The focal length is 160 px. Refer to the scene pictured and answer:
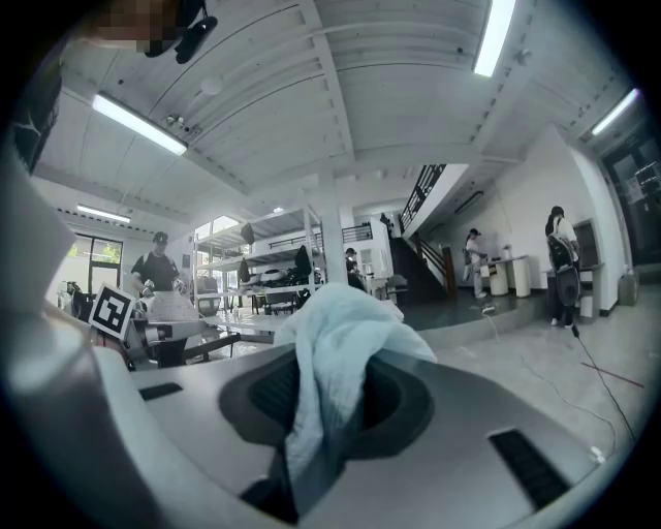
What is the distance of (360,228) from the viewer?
24.394ft

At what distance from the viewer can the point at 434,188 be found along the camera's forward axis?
10.859ft

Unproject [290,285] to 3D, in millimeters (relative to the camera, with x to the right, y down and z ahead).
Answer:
(-447, 223, 1599)

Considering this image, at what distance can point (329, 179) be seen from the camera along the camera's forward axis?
2046 mm

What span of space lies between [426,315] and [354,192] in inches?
245.39

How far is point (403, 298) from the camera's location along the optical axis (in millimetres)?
3725

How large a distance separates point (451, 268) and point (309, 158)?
395.9 cm

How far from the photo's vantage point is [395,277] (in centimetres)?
352.0

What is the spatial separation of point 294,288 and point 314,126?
1.97m

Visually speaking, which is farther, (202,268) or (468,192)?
(468,192)

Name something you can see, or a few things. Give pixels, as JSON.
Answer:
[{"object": "cloth", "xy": [334, 356]}]

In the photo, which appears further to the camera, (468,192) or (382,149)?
(468,192)

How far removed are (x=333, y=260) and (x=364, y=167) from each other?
1460mm

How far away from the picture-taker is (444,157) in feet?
5.88

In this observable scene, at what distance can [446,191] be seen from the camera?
2827 millimetres

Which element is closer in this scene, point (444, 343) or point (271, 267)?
point (444, 343)

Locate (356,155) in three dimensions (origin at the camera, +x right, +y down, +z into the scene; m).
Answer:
(0.356, -1.636, 2.034)

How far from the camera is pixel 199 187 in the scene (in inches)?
81.59
